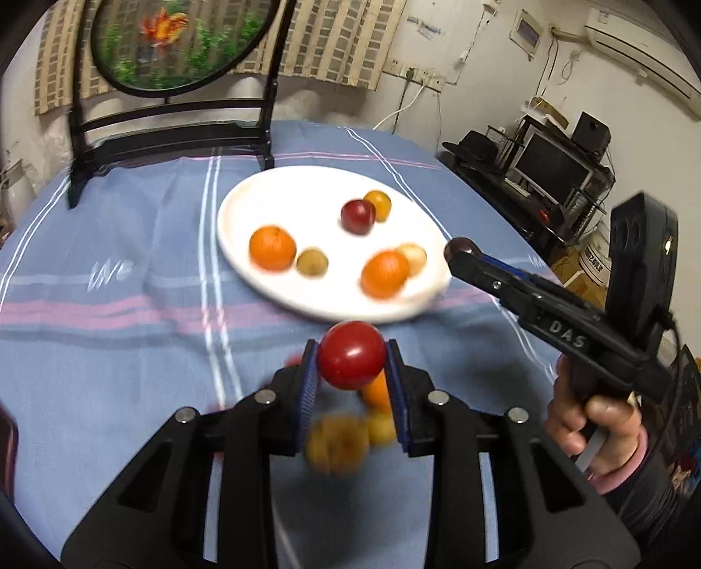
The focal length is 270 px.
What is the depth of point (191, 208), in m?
0.279
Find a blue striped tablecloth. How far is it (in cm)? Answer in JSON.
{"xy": [131, 332], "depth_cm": 16.0}
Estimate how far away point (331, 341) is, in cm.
11.1
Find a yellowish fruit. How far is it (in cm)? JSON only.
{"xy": [337, 444], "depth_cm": 13.7}
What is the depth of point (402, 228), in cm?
34.8
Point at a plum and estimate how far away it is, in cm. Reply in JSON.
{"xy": [458, 247], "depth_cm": 17.9}
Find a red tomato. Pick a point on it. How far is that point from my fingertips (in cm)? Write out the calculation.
Where the fingertips would meet: at (350, 348), depth ≈ 13.1 cm
Red tomato: at (350, 352), depth ≈ 10.5 cm
Forward = object depth - fingertip depth = 10.5 - 13.1 = -2.6 cm
Right of the fingertips ≈ 0.0 cm
Down from the fingertips ≈ -0.5 cm
Straight-line distance = √(forward² + right² + down²) = √((-2.6)² + 0.0² + (-0.5)²) = 2.6 cm
